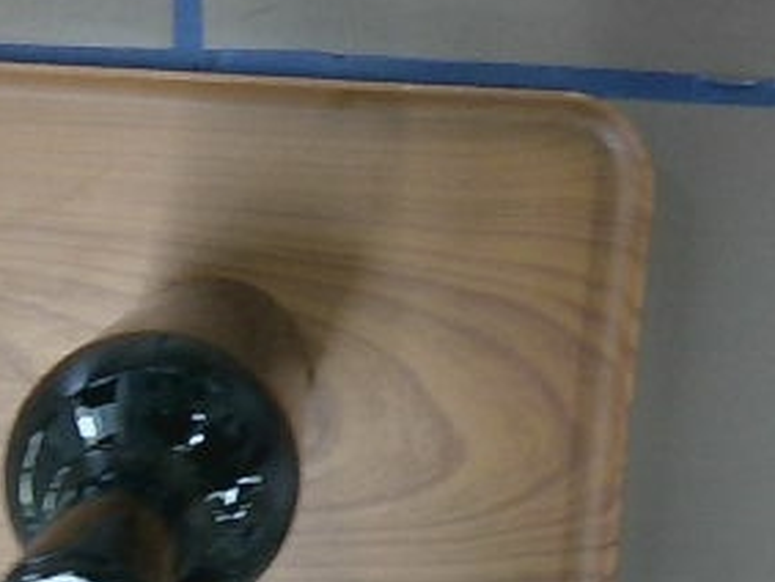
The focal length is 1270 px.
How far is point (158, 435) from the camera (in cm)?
29.1
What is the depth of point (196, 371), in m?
0.30
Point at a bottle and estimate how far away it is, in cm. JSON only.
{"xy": [152, 468], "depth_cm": 28.2}
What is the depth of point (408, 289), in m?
0.46
